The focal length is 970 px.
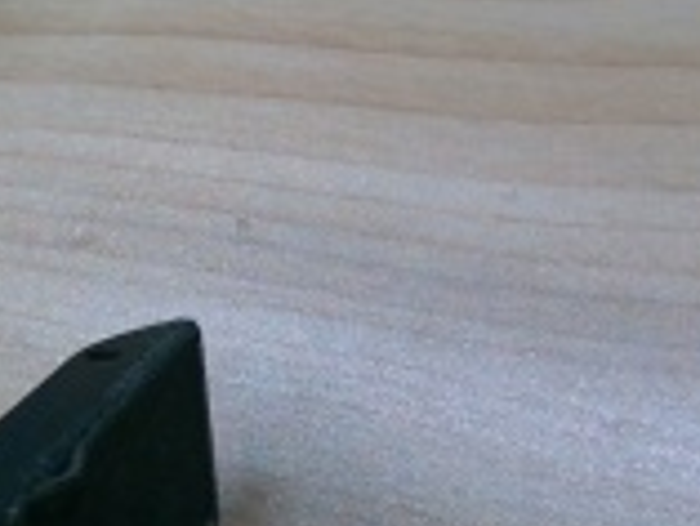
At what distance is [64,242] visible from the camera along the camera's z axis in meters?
0.13

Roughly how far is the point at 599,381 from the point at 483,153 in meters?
0.04

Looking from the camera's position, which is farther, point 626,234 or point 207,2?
point 207,2

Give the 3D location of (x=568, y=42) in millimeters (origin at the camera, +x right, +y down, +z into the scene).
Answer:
(30, -30, 133)

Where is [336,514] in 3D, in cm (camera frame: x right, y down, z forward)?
(-0.1, 2.7, 10.2)

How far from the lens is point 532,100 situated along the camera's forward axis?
0.13 metres

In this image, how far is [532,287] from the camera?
113 mm

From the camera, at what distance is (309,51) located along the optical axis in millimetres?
138

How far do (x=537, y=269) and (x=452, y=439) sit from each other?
24 millimetres

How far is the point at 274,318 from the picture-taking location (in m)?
0.12

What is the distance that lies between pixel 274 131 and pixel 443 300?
1.34 inches

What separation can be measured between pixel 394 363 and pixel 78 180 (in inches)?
1.92

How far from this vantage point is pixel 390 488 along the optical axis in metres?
0.10

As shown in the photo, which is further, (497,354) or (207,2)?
(207,2)

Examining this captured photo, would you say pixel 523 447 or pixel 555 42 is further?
pixel 555 42

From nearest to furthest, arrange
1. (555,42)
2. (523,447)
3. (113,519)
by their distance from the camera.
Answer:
(113,519) → (523,447) → (555,42)

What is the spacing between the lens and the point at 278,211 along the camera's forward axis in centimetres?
12.4

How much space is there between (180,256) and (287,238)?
0.043ft

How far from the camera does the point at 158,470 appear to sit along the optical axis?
81 mm

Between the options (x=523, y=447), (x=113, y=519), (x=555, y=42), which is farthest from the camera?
(x=555, y=42)

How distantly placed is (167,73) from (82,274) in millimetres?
32

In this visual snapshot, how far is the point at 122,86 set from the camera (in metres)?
0.14

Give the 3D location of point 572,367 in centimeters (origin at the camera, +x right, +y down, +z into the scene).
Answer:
(2.5, 1.2, 10.7)
